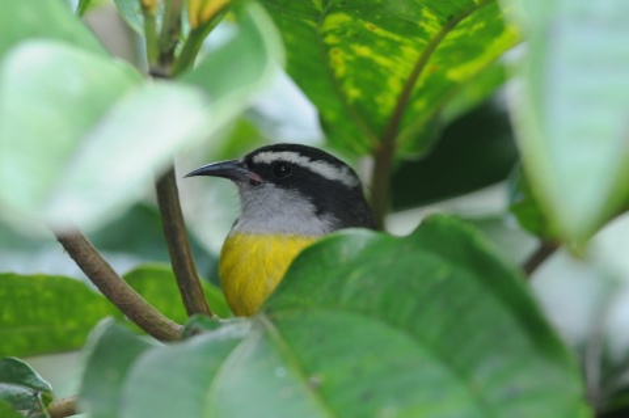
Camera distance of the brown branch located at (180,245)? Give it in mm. 327 millimeters.
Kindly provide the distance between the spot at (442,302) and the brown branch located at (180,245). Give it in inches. 2.4 inches.
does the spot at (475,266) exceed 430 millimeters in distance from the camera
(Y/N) N.
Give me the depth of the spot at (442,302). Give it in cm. 29.7 centimeters.
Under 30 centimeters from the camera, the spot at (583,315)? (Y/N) N.
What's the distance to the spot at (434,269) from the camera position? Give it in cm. 30.0 centimeters.
